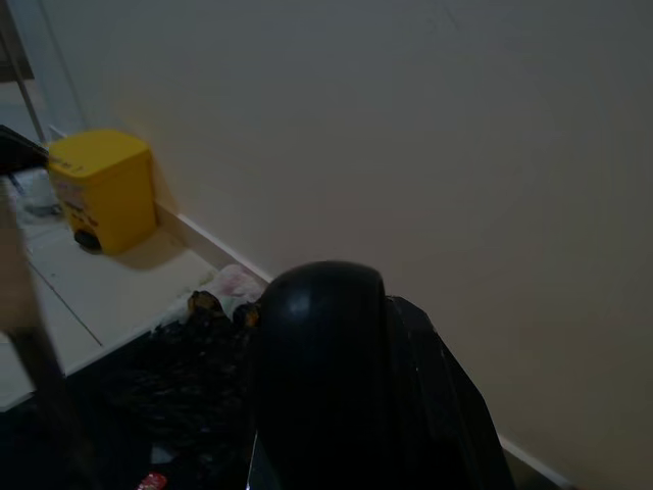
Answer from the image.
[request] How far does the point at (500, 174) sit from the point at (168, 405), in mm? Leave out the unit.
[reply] 565
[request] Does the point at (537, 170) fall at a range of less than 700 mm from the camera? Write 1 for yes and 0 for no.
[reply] 1
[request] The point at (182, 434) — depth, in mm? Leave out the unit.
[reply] 603
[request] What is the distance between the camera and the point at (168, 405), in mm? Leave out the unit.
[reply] 626
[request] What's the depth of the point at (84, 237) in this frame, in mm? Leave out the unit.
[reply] 948
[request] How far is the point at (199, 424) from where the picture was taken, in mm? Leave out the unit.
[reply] 607
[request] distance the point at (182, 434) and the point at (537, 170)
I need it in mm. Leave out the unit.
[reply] 583
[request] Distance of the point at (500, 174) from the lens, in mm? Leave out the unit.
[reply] 427
